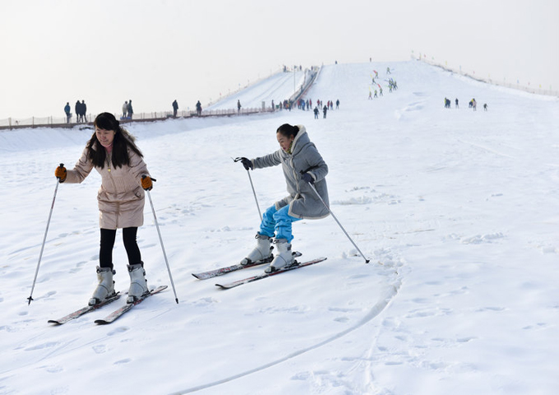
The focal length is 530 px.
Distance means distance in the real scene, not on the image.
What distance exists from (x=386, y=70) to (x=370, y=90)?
18.4 m

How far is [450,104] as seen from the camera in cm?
4378

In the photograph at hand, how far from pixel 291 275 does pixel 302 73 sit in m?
76.0

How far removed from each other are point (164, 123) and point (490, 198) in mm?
25660

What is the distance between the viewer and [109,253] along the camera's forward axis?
448cm

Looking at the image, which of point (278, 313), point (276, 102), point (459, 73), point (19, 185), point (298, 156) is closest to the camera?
point (278, 313)

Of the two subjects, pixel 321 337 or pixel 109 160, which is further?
pixel 109 160

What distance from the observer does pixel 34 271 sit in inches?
222

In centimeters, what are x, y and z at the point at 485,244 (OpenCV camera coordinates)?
(219, 50, 561)

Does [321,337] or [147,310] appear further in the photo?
[147,310]

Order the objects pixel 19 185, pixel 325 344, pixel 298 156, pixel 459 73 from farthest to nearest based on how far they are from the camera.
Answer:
pixel 459 73 > pixel 19 185 > pixel 298 156 > pixel 325 344

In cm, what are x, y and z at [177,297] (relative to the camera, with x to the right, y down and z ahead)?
(-87, 85, 451)

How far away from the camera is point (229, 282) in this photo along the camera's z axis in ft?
15.9

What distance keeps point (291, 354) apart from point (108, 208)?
2.11 metres

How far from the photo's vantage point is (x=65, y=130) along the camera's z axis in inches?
984

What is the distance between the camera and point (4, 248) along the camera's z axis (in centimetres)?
666

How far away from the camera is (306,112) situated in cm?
4562

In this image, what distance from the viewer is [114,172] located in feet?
14.4

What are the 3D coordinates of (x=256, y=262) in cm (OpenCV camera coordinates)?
(-23, 66, 537)

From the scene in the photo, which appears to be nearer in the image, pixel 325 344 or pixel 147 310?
pixel 325 344

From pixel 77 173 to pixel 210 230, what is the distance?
9.70ft

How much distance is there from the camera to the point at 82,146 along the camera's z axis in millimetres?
22656

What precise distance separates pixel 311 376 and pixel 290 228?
94.1 inches
